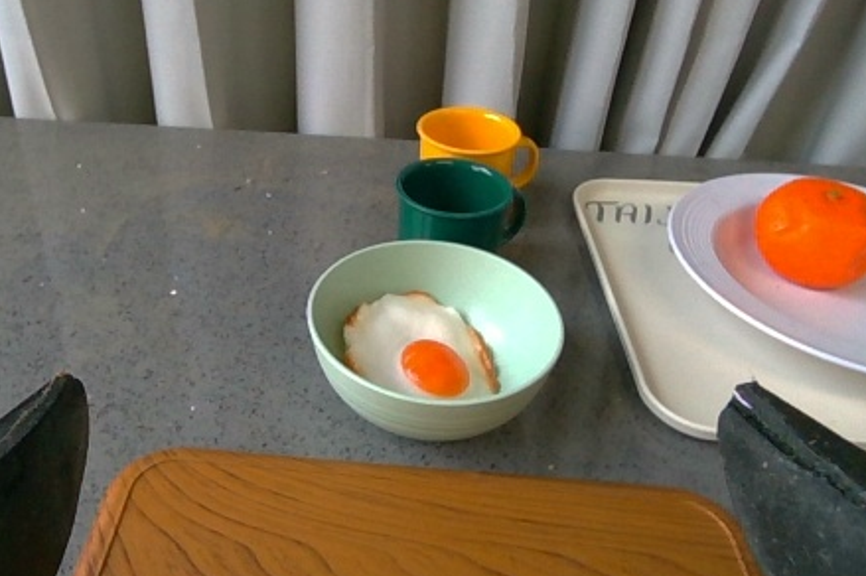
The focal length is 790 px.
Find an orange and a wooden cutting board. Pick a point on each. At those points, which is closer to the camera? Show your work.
Orange: pixel (821, 227), depth ≈ 49.0 cm
Wooden cutting board: pixel (241, 573), depth ≈ 33.0 cm
Depths: 33.0 < 49.0
Closer to the camera: wooden cutting board
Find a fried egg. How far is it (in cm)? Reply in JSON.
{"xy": [409, 344], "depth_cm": 43.5}
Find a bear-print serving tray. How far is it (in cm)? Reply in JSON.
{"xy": [693, 350], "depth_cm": 47.2}
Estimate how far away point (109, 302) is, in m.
0.51
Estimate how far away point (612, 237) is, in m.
0.58
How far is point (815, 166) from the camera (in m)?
0.69
